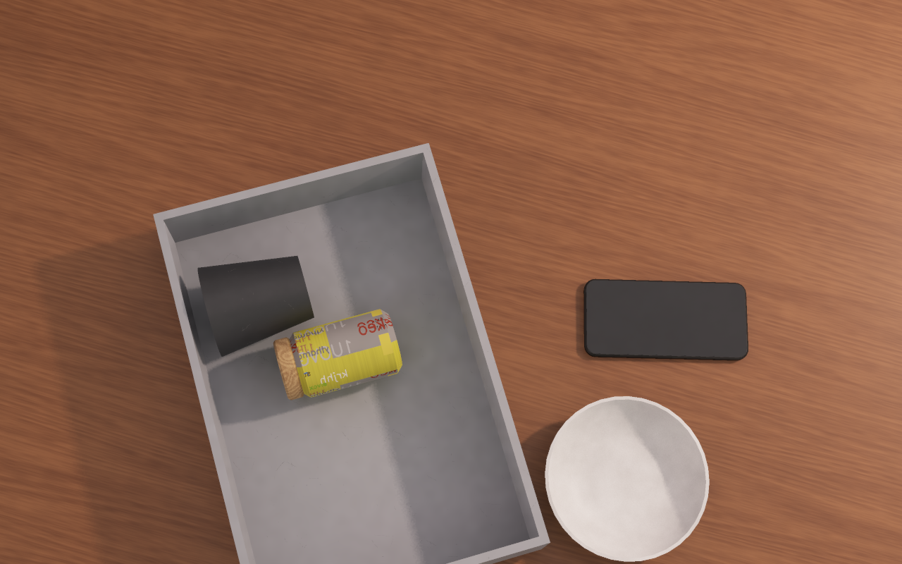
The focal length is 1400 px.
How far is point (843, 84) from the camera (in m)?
1.415
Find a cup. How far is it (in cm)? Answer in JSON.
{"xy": [254, 300], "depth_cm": 124.9}
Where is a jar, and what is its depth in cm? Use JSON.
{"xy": [338, 354], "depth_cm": 125.6}
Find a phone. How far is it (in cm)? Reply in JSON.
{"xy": [665, 319], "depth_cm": 133.5}
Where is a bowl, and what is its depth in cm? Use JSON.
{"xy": [626, 479], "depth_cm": 129.8}
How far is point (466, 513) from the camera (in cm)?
128.4
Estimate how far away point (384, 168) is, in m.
1.310
